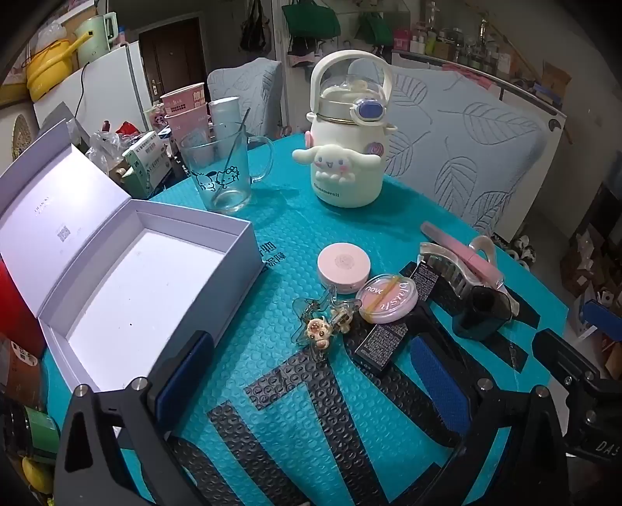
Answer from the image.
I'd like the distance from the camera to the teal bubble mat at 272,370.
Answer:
roughly 178 millimeters
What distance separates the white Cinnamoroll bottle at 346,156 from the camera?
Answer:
roughly 224 millimeters
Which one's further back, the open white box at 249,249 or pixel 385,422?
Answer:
the open white box at 249,249
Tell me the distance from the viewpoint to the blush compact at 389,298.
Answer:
roughly 185 millimeters
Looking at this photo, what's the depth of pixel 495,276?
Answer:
roughly 158 millimeters
